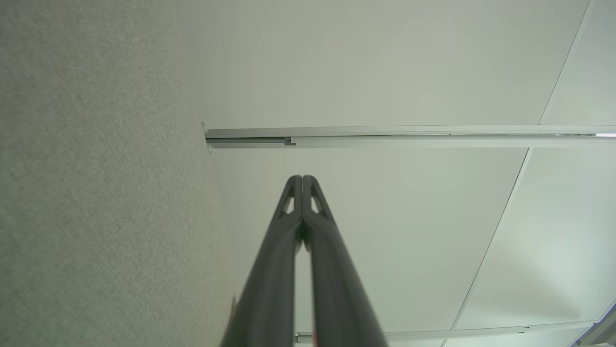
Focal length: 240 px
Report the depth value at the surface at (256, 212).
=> Roughly 867 mm.
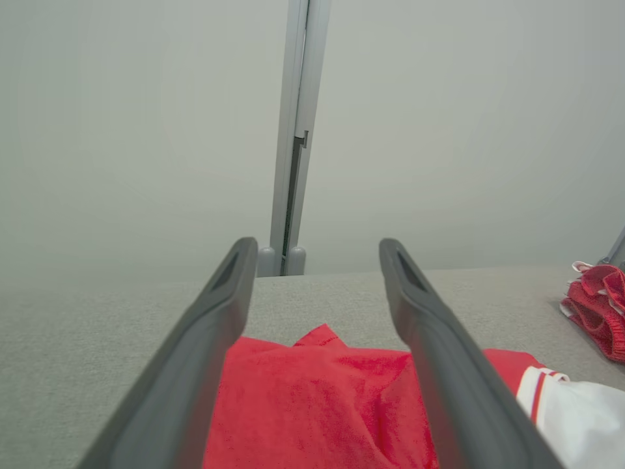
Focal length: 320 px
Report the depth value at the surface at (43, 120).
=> Roughly 547 mm.
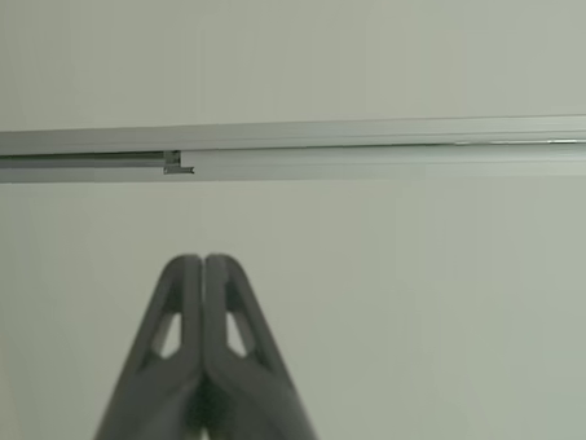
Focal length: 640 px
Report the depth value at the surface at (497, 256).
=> Roughly 839 mm.
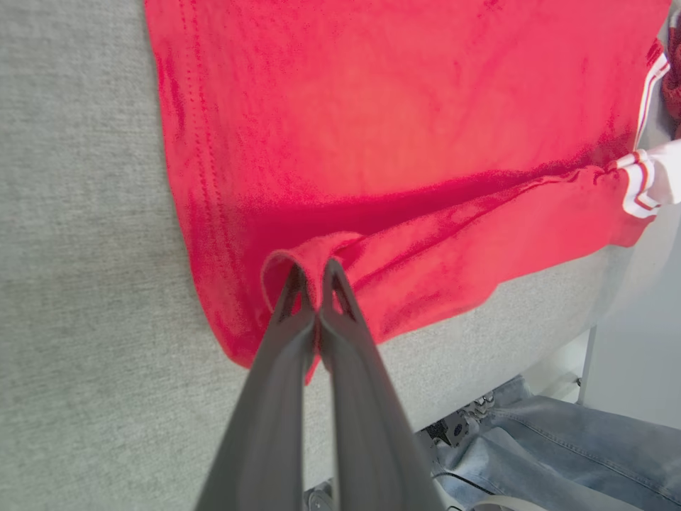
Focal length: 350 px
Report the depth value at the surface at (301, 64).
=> Roughly 150 mm.
